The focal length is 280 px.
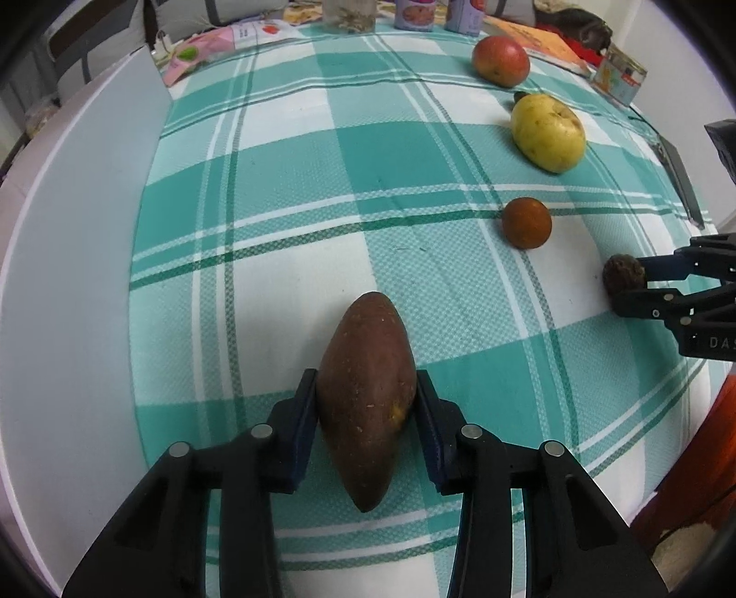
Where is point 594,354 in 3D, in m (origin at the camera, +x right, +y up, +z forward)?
(0.141, -0.031, 0.130)

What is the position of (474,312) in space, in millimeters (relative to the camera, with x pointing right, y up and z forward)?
(57, -4, 139)

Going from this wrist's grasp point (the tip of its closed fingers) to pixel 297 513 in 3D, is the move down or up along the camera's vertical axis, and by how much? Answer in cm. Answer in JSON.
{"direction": "down", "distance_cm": 6.5}

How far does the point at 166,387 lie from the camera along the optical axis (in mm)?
125

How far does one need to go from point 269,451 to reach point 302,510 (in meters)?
0.066

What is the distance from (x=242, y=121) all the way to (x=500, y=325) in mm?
252

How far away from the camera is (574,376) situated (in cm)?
12.6

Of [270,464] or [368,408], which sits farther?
[368,408]

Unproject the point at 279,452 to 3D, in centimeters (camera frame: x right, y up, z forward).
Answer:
(-2.5, -4.3, 7.2)

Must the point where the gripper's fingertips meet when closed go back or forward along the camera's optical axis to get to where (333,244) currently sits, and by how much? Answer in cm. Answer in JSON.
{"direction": "forward", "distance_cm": 2.1}

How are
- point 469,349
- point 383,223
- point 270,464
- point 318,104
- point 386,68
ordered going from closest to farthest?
point 270,464 → point 469,349 → point 383,223 → point 318,104 → point 386,68

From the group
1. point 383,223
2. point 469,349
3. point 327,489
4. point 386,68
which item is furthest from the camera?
point 386,68

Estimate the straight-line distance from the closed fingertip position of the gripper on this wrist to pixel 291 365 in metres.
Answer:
0.035

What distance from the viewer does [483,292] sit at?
142 mm

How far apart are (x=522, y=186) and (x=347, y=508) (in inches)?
8.91

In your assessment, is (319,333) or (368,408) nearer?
(368,408)

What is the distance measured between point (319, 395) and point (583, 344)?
0.152m

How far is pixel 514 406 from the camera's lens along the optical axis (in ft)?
0.402

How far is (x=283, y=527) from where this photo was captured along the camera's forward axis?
104 mm

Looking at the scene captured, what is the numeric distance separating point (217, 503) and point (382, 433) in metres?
0.102

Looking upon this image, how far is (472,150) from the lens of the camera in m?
0.180

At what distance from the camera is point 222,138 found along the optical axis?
0.187m

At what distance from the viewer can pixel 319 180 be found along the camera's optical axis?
16.7 cm

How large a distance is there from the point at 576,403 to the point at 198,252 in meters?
0.241

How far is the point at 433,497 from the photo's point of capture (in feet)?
0.359

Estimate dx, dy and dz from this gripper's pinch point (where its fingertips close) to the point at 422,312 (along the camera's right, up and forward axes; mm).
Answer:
(29, 31, 8)

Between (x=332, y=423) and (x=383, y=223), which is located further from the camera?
(x=383, y=223)
